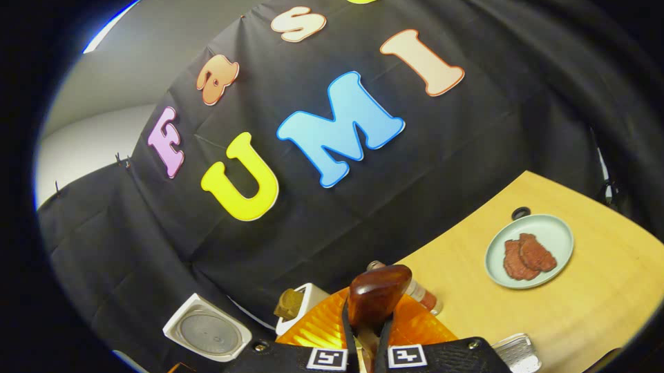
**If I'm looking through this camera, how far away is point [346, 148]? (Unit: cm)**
71.1 cm

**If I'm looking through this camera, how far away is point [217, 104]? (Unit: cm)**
77.5 cm

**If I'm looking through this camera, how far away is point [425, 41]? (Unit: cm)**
56.2 cm

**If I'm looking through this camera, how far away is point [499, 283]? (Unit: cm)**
30.6 cm

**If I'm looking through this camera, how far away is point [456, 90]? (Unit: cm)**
57.5 cm

